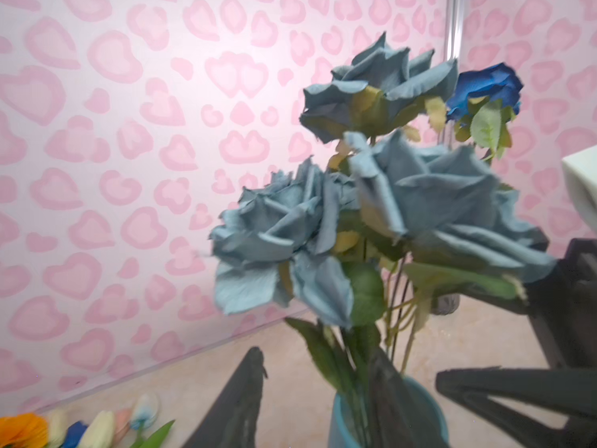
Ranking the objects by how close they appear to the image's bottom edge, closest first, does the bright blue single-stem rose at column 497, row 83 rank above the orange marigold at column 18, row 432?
No
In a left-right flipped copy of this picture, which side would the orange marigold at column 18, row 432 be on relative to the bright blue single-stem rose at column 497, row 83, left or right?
Right
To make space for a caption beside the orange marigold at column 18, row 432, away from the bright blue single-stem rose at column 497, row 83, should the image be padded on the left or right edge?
Left
